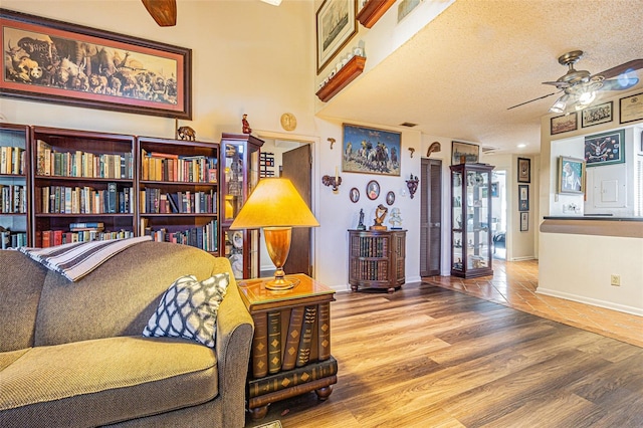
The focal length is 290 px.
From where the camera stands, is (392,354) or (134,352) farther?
(392,354)

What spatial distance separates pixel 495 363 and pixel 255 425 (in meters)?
1.72

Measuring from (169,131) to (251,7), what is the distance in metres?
1.85

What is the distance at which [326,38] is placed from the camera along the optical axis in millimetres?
3500

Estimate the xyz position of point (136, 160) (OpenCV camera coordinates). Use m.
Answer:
(-1.77, -0.51, 2.73)

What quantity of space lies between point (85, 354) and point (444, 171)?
16.9 feet

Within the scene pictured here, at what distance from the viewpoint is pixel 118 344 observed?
54.4 inches

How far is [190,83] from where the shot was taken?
3.20m

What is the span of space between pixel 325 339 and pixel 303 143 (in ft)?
9.56

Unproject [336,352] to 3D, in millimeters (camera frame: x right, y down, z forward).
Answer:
(114, 1084, 2246)

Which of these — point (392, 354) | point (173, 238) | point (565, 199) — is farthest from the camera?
point (565, 199)

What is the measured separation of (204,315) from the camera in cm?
145

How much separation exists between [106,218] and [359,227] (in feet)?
9.68

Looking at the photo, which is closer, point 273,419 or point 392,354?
point 273,419

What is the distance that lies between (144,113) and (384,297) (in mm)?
3508

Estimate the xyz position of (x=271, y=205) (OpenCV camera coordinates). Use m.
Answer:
(-0.28, -0.05, 1.61)

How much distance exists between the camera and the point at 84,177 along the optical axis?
2.59m

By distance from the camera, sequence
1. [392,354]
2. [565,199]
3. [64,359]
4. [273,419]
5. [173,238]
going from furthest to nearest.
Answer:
[565,199] → [173,238] → [392,354] → [273,419] → [64,359]

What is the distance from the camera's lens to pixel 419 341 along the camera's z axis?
244 centimetres

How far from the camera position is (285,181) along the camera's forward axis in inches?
68.4

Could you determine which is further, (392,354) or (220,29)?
(220,29)

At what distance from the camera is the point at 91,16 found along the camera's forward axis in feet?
9.25

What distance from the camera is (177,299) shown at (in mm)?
1490
